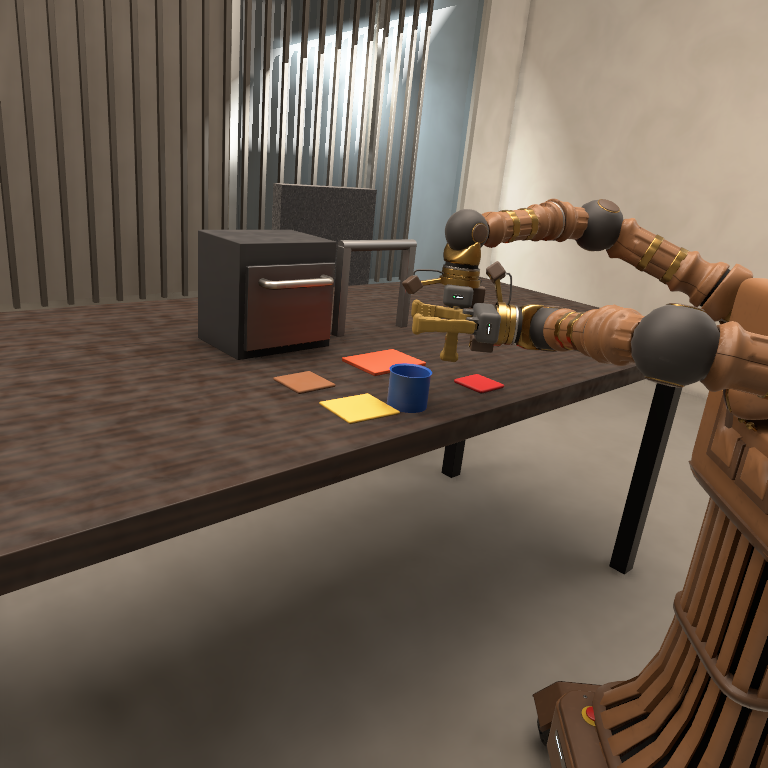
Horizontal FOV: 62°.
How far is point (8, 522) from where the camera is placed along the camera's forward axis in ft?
2.14

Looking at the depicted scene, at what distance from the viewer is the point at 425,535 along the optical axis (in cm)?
211.1

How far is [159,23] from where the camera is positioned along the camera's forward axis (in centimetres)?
256.1

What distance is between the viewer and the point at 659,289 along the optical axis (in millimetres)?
3868

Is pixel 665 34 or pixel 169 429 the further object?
pixel 665 34

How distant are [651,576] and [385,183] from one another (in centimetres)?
252.6

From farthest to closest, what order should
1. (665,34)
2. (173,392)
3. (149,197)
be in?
(665,34), (149,197), (173,392)

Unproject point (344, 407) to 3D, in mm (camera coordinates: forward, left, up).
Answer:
(1022, 64, -38)

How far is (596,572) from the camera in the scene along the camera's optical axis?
2009 millimetres

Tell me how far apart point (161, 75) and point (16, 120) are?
0.59m

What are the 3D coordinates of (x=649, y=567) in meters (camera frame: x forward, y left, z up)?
(2.064, -0.864, -0.597)

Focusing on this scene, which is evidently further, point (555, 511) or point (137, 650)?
point (555, 511)

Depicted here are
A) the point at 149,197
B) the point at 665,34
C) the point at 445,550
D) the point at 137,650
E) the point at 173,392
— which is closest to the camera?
the point at 173,392

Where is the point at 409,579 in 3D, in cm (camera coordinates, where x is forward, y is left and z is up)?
(188.2, -7.6, -58.0)

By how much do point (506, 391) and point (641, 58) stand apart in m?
3.44

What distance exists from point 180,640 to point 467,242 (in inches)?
47.26

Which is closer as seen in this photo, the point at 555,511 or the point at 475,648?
the point at 475,648

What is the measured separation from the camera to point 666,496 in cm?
254.6

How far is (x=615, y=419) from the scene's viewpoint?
330.4 cm

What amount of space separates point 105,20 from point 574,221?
2.21 metres

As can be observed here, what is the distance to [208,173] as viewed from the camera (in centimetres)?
289.7

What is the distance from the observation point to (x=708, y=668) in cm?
100.7

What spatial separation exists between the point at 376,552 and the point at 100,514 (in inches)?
54.96
